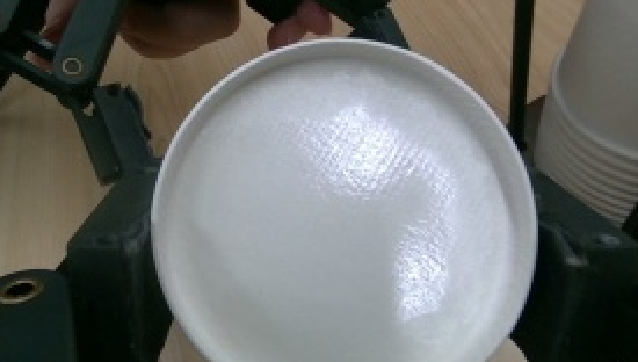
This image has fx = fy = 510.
In camera coordinates, the spot at pixel (353, 274) has a depth of 8cm.
Taking depth into account, the spot at pixel (84, 326) and the spot at pixel (267, 286) are 3cm apart.
The segment joining the spot at pixel (402, 242) and the spot at pixel (534, 89) has a length of 23cm.
As far as I can tell, the spot at pixel (267, 286) is 8cm from the camera.
Of the two, the spot at pixel (585, 147) and the spot at pixel (534, 89), the farther is the spot at pixel (534, 89).
The camera is separated from the spot at pixel (402, 242) by 8cm.
distance from the spot at pixel (353, 274) to the spot at pixel (560, 207) is roughly 3cm
